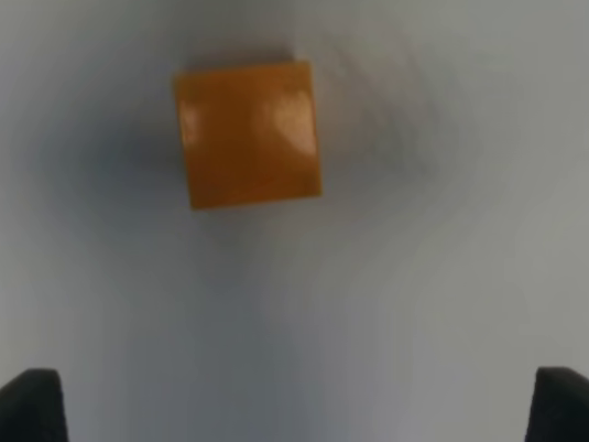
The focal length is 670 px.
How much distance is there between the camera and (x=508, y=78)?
0.239 meters

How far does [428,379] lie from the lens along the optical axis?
262mm

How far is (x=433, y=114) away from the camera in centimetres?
23.9

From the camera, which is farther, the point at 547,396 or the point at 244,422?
the point at 244,422

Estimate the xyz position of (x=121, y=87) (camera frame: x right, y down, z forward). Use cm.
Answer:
(-5.9, -4.5, 22.9)

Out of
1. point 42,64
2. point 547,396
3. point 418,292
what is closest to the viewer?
point 547,396

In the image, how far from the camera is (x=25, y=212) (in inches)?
9.22

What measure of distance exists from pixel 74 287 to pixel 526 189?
0.169 m

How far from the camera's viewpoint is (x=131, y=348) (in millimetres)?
248

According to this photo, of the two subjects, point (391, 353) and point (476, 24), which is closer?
point (476, 24)

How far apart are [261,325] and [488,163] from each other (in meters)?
0.103

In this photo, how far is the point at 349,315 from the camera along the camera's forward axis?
0.830ft

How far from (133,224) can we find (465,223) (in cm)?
12.1

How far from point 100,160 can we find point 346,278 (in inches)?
3.87

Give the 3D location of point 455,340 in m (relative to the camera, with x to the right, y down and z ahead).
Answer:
(0.062, 0.046, 0.259)

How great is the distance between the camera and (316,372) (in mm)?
257

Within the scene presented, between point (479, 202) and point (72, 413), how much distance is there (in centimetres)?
17.1

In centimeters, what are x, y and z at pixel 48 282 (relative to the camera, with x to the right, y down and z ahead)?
(-8.8, 2.2, 24.0)

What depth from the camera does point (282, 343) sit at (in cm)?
25.3

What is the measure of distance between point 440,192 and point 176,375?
0.120 meters

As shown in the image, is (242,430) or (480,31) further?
(242,430)

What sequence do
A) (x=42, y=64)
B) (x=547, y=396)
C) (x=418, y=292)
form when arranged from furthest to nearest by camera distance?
(x=418, y=292) > (x=42, y=64) > (x=547, y=396)

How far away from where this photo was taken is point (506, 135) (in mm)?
243
